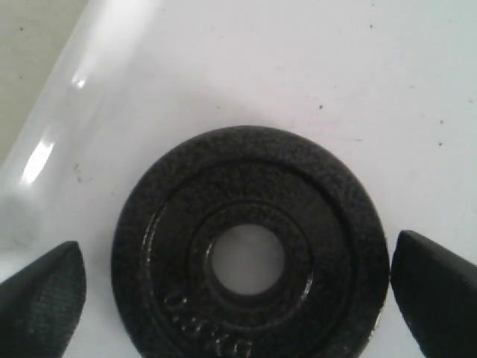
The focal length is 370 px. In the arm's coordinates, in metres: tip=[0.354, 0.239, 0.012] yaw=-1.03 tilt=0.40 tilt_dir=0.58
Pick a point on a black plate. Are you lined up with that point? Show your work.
Black plate: pixel (250, 250)
Spot straight below the gripper: (235, 253)
Offset right in the image ≈ 0.005 m
Offset up in the image ≈ 0.001 m
Image right, in the arm's axes = (cos(yaw), sin(yaw)) = (cos(-1.03), sin(-1.03)) = (0.515, -0.857)
Image up, in the arm's axes = (-sin(yaw), cos(yaw)) = (0.857, 0.515)
Move = offset right × image right + offset up × image up = 0.005 × (0.515, -0.857) + 0.001 × (0.857, 0.515) = (0.003, -0.004) m
Target = tip + move = (0.354, 0.239) + (0.003, -0.004) = (0.357, 0.235) m
Length of the move = √(0.003² + (-0.004)²) = 0.005 m
Lined up (within 0.02 m)? 0.005 < 0.02, so yes
